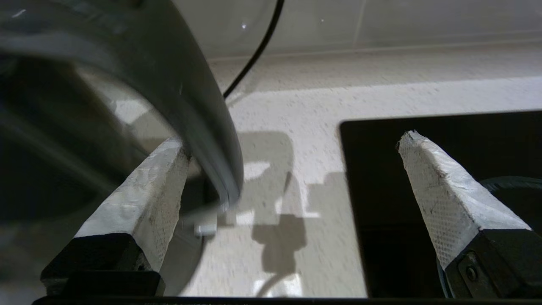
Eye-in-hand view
1. What's the camera's distance to the spot at (477, 148) in metres?
0.291
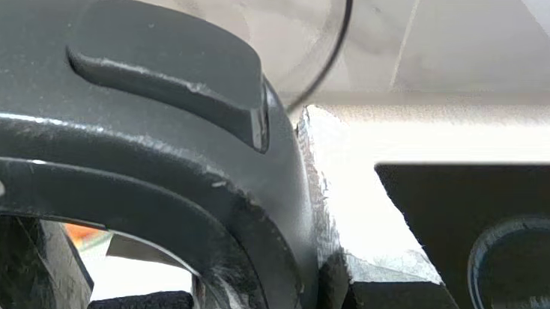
2. What's the camera's distance to the spot at (542, 150) in metres?
0.631
